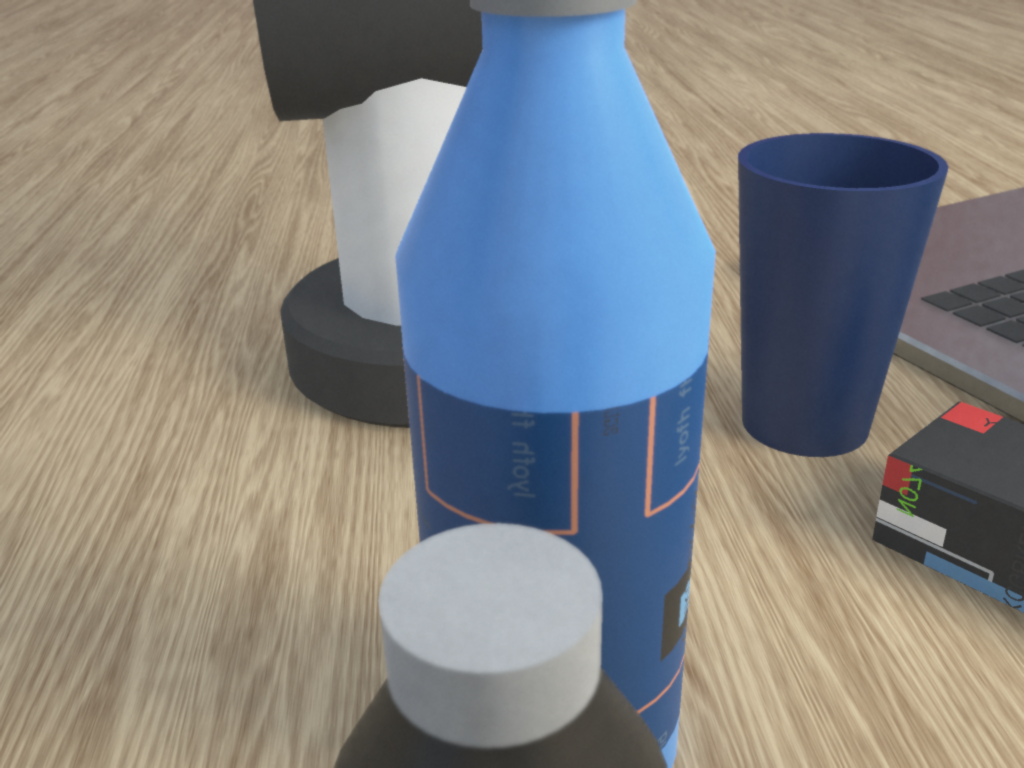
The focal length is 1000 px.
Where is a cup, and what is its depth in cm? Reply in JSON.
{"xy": [826, 280], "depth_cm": 34.1}
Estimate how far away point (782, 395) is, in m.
0.373
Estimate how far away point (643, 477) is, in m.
0.197
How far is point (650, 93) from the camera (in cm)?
91.8
